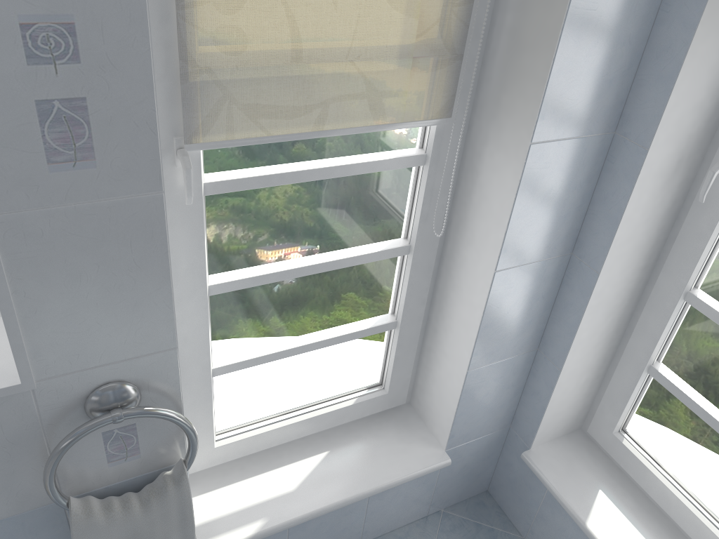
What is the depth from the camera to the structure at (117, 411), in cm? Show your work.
Edge pixels: (43, 482), (196, 431)
Physical size across the line of sight: about 31.8 cm
Apparent size = sqrt((196 - 43)^2 + (482 - 431)^2) = 161 px
Focal length: about 620 px
Depth = focal length * physical size / apparent size = 620 * 31.8 / 161 = 122.5 cm
